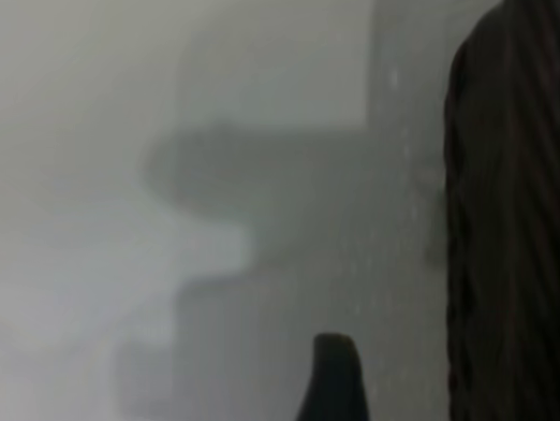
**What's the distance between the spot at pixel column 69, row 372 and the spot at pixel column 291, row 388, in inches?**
Around 2.7 in.

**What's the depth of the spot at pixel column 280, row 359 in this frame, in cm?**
Around 20.2 cm.

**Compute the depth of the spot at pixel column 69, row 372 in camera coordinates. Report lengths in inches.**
Around 7.9 in.

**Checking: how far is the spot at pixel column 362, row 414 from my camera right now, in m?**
Around 0.097 m.

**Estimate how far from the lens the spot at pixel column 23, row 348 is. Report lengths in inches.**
Around 7.9 in.

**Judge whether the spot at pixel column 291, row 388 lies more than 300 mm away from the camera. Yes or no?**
No.

